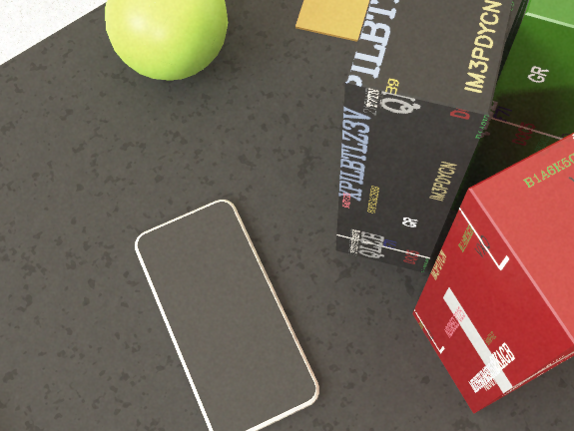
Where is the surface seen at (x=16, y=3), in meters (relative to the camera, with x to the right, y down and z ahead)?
(-0.477, -0.374, 1.414)

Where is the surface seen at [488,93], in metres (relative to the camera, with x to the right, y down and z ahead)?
(0.079, -0.048, 0.311)

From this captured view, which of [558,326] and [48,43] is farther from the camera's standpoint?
[48,43]

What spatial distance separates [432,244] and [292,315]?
0.335 feet

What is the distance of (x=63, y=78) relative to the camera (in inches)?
22.35

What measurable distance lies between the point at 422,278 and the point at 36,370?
0.810ft

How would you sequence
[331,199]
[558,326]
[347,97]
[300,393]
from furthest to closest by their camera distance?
[331,199] > [300,393] > [347,97] > [558,326]

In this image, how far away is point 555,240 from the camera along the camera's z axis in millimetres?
298

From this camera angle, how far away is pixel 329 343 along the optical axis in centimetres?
49.3

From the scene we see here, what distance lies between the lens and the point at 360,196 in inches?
16.46

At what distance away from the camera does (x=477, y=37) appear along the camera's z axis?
320 mm

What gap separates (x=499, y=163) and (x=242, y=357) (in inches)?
7.47

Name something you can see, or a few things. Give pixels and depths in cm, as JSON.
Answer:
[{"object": "phone", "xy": [226, 321], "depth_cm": 49.2}, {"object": "box", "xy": [416, 109], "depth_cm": 31.9}, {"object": "tile", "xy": [335, 5], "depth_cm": 57.8}]

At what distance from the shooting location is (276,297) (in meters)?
0.496

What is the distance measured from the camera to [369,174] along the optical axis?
0.389 meters

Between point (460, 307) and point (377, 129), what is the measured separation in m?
0.107

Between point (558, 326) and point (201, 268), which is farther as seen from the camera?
point (201, 268)

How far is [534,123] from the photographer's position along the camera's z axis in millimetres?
390
